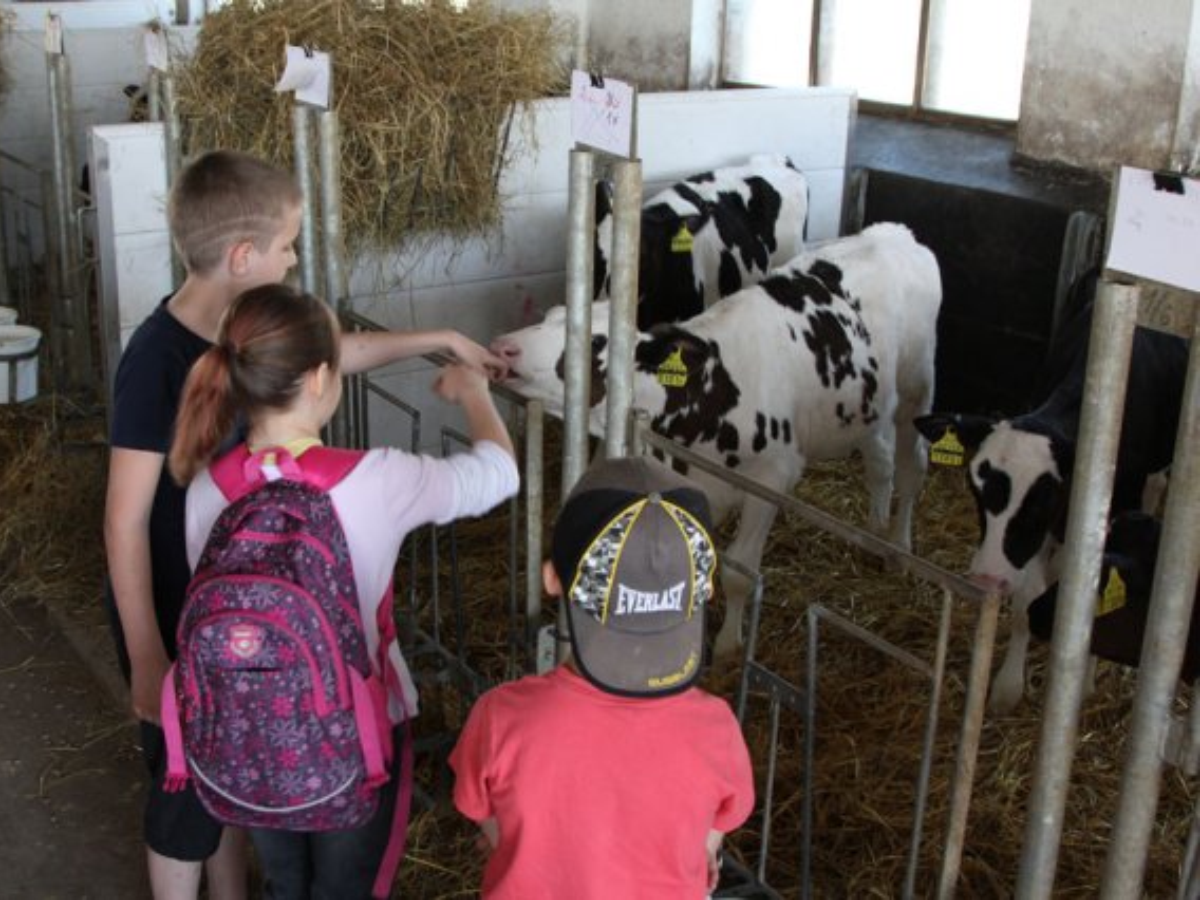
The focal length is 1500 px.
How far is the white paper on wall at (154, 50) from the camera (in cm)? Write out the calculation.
Edges: (152, 29), (157, 70)
Real span ≈ 12.5 cm
Apparent span = √((157 - 152)² + (70 - 29)²) = 41 px
Depth = focal length · real span / apparent span = 1500 · 12.5 / 41 = 457.3 cm
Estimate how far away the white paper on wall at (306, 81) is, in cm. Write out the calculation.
Edges: (275, 86), (331, 100)
Real span ≈ 13.9 cm
Apparent span = √((331 - 275)² + (100 - 86)²) = 58 px
Depth = focal length · real span / apparent span = 1500 · 13.9 / 58 = 359.5 cm
